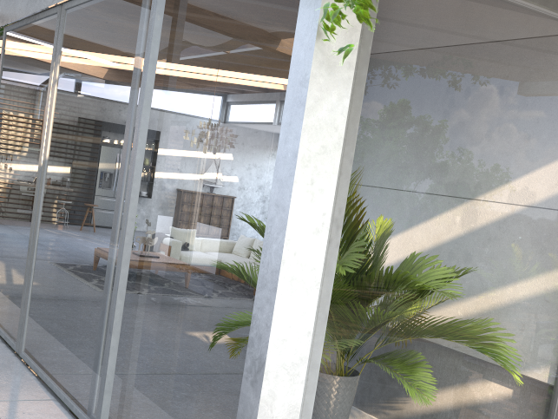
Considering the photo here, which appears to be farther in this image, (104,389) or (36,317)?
(36,317)

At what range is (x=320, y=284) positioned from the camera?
3138 mm

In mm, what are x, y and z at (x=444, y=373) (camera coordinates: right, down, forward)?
(781, 775, 3647)

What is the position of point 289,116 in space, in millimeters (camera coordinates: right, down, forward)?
(40, -365, 3066)

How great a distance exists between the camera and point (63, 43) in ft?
18.7

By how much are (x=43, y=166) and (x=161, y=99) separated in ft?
6.16

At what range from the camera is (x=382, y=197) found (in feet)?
10.9

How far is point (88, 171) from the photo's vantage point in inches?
196

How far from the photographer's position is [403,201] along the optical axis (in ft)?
11.1

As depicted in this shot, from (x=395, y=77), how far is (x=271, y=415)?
1485mm

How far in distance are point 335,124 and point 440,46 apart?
680 mm

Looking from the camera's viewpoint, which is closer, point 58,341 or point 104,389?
point 104,389

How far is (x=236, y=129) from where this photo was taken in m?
3.59

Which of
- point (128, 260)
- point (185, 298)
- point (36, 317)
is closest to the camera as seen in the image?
point (185, 298)

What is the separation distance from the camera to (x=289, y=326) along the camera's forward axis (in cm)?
306

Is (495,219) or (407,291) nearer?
(407,291)

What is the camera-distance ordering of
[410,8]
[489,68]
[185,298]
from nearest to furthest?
[410,8], [489,68], [185,298]

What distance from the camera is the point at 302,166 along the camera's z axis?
3.01 metres

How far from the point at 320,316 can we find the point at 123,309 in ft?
5.64

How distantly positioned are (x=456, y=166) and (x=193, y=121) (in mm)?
1345

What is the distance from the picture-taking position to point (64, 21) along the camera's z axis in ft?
18.8

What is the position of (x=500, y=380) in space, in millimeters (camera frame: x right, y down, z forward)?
(1101, 853, 3866)

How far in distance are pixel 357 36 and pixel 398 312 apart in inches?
48.0
